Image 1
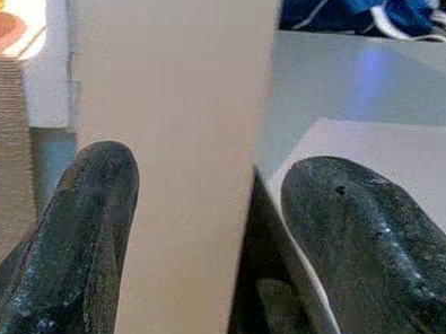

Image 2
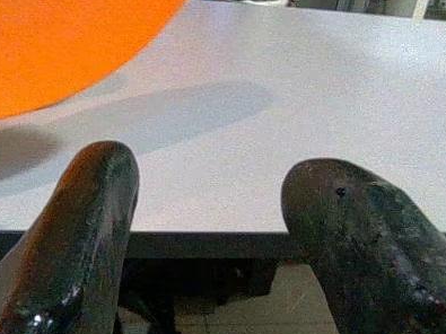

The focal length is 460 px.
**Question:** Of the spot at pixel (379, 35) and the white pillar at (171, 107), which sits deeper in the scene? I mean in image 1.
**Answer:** spot at pixel (379, 35)

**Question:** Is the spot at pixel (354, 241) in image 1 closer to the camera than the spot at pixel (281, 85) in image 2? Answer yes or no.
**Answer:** yes

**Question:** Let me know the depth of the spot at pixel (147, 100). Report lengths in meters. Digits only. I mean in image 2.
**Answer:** 0.350

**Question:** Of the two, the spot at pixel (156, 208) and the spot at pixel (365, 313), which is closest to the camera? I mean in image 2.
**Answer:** spot at pixel (365, 313)

